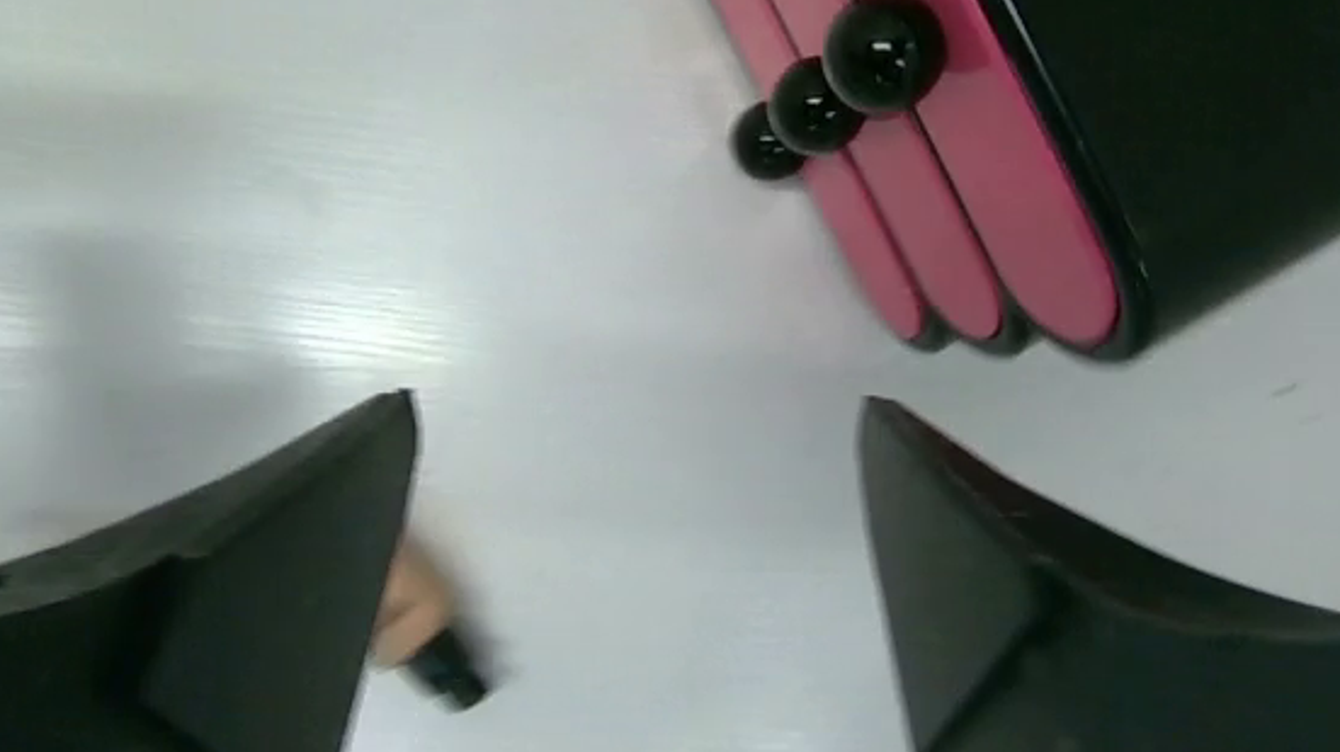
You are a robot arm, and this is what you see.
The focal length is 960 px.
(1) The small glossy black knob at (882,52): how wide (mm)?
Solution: Around 30 mm
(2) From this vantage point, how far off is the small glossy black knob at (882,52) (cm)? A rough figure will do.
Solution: Around 24 cm
